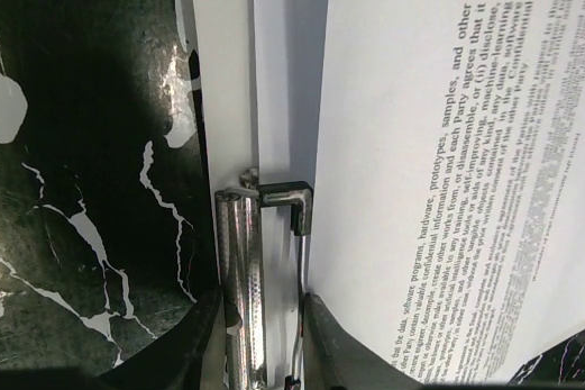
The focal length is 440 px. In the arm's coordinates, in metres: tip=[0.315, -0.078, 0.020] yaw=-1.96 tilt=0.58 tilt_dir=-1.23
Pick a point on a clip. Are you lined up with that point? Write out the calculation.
Clip: at (244, 299)
Where the gripper would land: (267, 303)
Offset right in the picture ≈ -0.009 m
Offset up in the picture ≈ 0.005 m
Picture right, in the arm's axes = (cos(yaw), sin(yaw)) = (cos(-1.96), sin(-1.96)) = (-0.379, -0.925)
Picture up, in the arm's axes = (-sin(yaw), cos(yaw)) = (0.925, -0.379)
Move = offset right × picture right + offset up × picture up = -0.009 × (-0.379, -0.925) + 0.005 × (0.925, -0.379) = (0.008, 0.006) m
New position = tip + move = (0.315, -0.078) + (0.008, 0.006) = (0.323, -0.072) m
Distance to move = √(0.008² + 0.006²) = 0.010 m
Lined up (within 0.02 m)? 0.010 < 0.02, so yes
